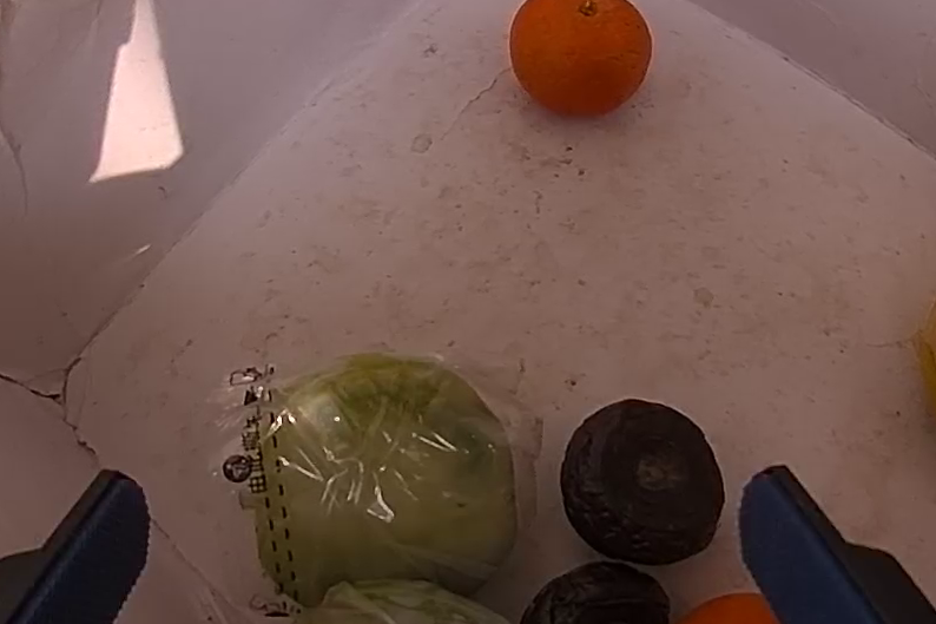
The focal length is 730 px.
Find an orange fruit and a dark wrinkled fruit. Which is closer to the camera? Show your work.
Orange fruit: at (577, 40), depth: about 19.1 cm
Dark wrinkled fruit: at (597, 621), depth: about 14.0 cm
Comparison: 14.0 < 19.1
Answer: dark wrinkled fruit
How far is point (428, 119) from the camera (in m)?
0.222
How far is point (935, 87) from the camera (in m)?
0.181
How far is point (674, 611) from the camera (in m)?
0.160
